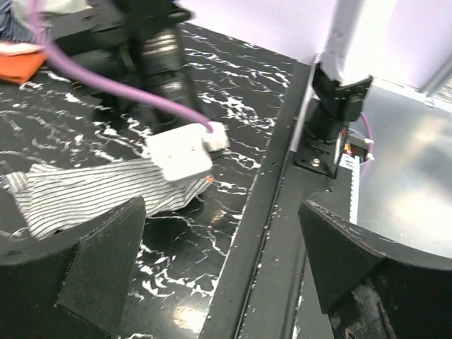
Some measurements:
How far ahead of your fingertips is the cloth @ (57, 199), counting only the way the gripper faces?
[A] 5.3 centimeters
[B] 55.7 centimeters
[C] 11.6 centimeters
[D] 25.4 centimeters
C

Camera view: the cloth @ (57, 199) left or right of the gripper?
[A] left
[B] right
A

